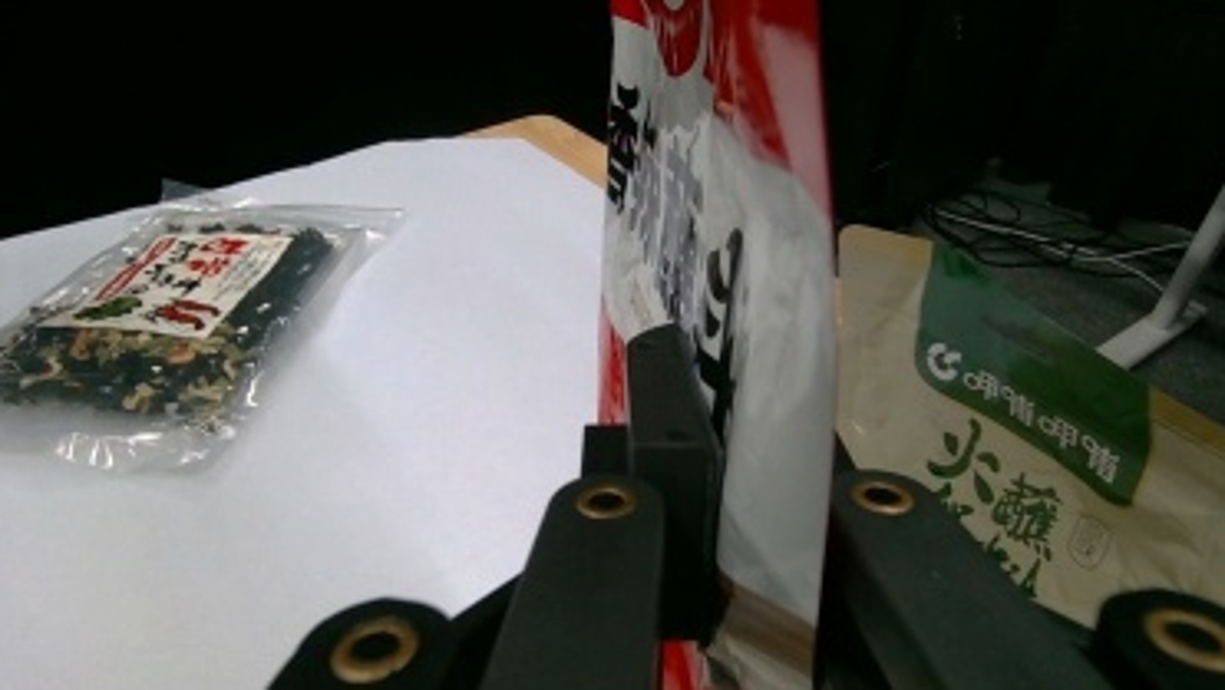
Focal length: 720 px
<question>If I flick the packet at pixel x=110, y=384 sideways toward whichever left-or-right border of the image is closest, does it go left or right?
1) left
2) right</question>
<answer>1</answer>
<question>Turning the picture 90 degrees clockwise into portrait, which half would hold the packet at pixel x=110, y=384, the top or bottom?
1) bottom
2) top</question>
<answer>2</answer>
